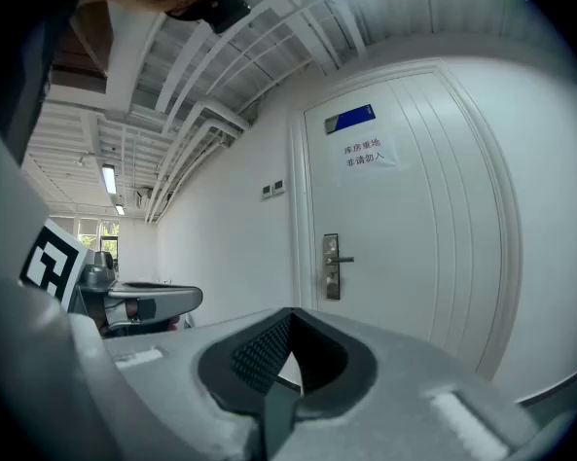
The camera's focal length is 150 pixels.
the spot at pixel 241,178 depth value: 1.18 metres
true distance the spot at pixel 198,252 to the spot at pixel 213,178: 0.93 metres
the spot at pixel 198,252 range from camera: 1.69 metres
